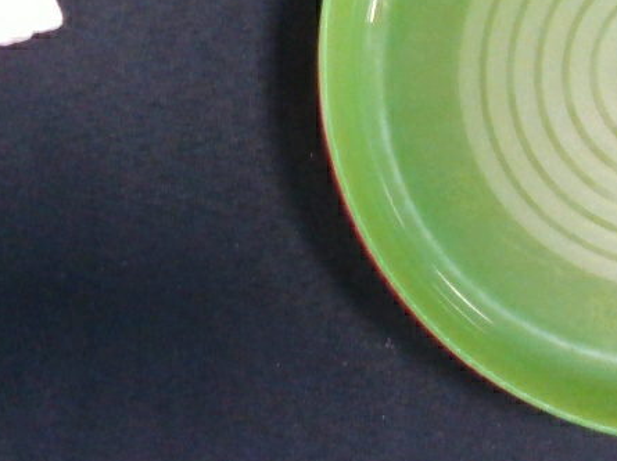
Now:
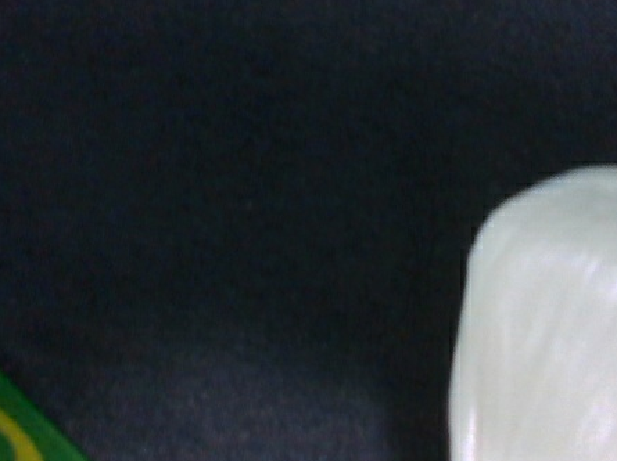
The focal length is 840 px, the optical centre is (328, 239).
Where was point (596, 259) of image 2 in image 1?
out of view
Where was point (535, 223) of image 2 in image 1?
out of view
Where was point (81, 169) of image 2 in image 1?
out of view
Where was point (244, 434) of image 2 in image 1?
out of view
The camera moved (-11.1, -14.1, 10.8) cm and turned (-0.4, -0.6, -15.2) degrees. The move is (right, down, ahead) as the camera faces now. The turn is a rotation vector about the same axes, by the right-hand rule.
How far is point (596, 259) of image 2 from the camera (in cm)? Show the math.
Match in image 1: out of view, so can't triangulate
Estimated depth ≈ 9.0 cm
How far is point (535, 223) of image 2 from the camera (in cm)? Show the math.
Match in image 1: out of view, so can't triangulate
Estimated depth ≈ 9.4 cm
